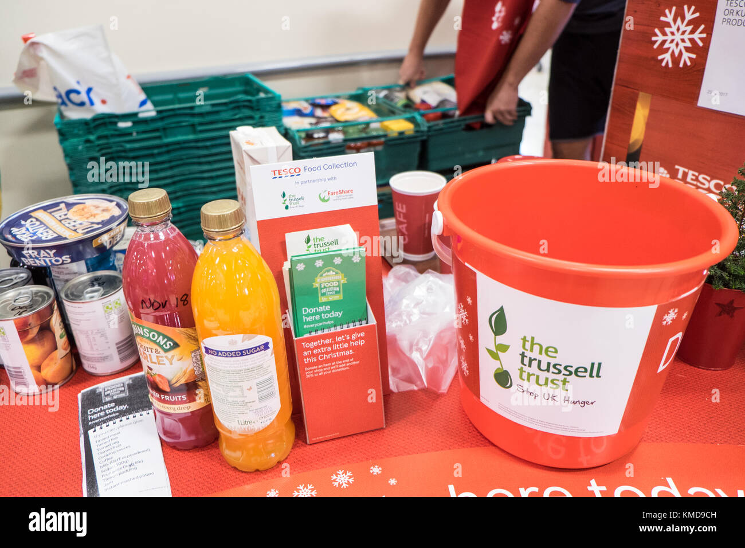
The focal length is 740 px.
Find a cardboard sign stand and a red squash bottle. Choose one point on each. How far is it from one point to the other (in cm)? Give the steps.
Cardboard sign stand: at (314, 210), depth ≈ 80.1 cm
Red squash bottle: at (167, 323), depth ≈ 75.8 cm
Gap in the image plane ≈ 19.1 cm
Depth gap = 80.1 - 75.8 = 4.3 cm
Distance = √(gap in the image plane² + depth gap²) = √(19.1² + 4.3²) = 19.6 cm
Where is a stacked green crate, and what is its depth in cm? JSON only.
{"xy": [171, 141], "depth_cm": 145.0}
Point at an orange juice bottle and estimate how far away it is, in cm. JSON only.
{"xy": [240, 343], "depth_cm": 71.5}
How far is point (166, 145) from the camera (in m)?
1.457
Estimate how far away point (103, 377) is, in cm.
92.9
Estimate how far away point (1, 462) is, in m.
0.819
